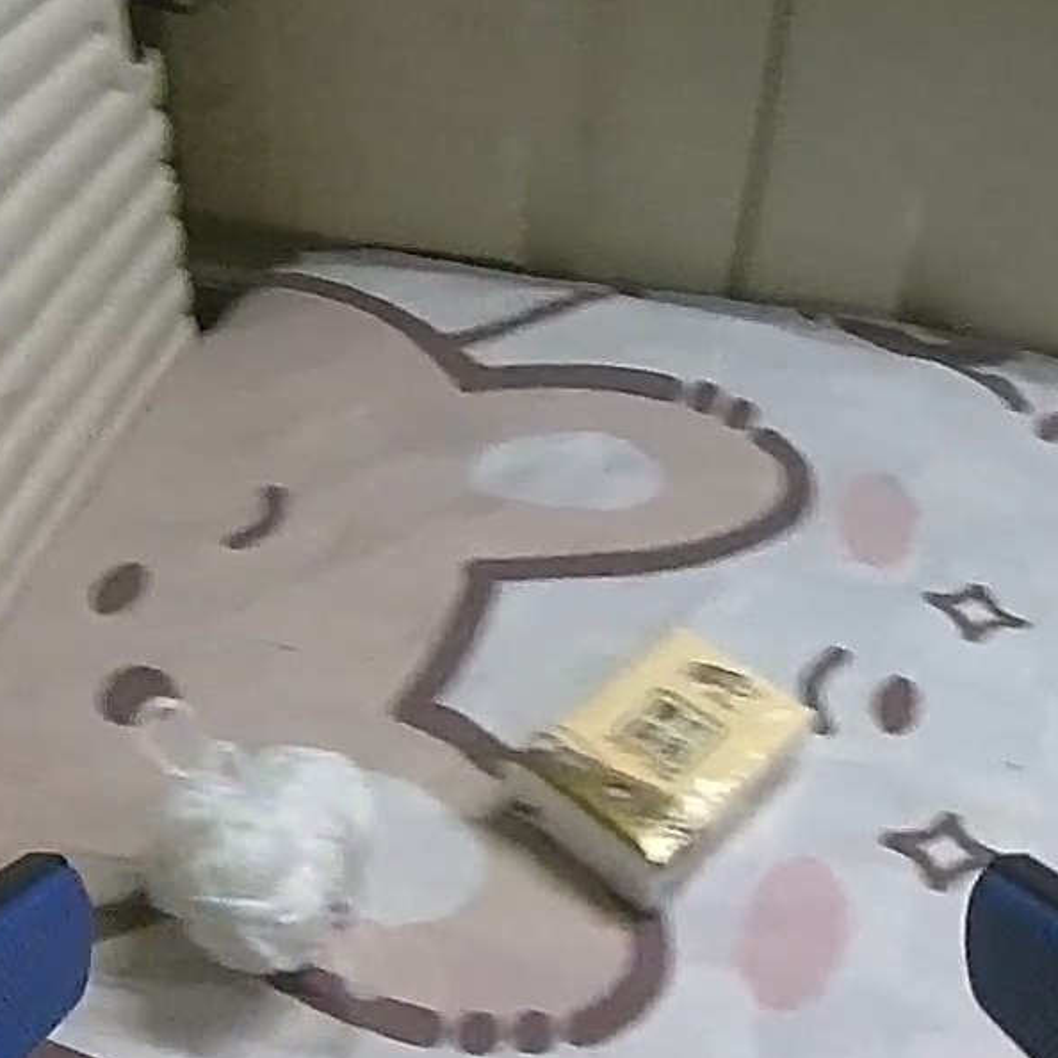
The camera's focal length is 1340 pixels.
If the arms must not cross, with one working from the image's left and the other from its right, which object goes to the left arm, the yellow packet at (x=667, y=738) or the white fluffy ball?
the white fluffy ball

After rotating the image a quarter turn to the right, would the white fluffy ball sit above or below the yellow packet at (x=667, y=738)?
above

